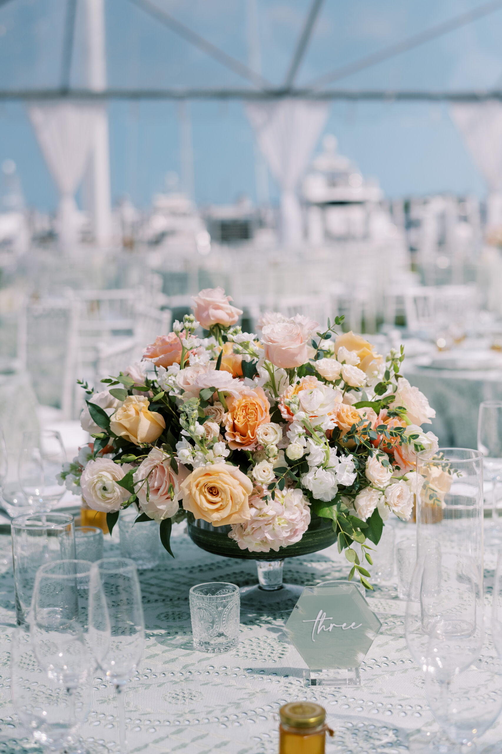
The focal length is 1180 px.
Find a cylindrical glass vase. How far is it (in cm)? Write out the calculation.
Pixel: (448, 555)
Edges: (451, 448), (451, 669)
Size in the image = 669 − 448 = 221 px
Real size ≈ 24.0 cm
Depth = focal length × real size ÷ size in the image = 1180 × 24.0 ÷ 221 = 128.1 cm
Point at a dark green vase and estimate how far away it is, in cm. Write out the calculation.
Pixel: (265, 562)
Edges: (193, 541), (333, 543)
Size in the image = √((333 − 193)² + (543 − 541)²) = 140 px
Real size ≈ 18.2 cm
Depth = focal length × real size ÷ size in the image = 1180 × 18.2 ÷ 140 = 153.4 cm
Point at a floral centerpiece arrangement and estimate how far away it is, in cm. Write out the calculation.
Pixel: (256, 433)
Edges: (81, 424), (434, 439)
Size in the image = √((434 − 81)² + (439 − 424)²) = 353 px
Real size ≈ 43.2 cm
Depth = focal length × real size ÷ size in the image = 1180 × 43.2 ÷ 353 = 144.4 cm
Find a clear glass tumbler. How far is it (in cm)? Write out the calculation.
Pixel: (38, 551)
Edges: (17, 623), (53, 513)
Size in the image = √((53 − 17)² + (623 − 513)²) = 116 px
Real size ≈ 13.9 cm
Depth = focal length × real size ÷ size in the image = 1180 × 13.9 ÷ 116 = 141.4 cm
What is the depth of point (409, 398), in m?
1.51
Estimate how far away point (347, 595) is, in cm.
137.5
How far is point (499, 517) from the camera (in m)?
1.84
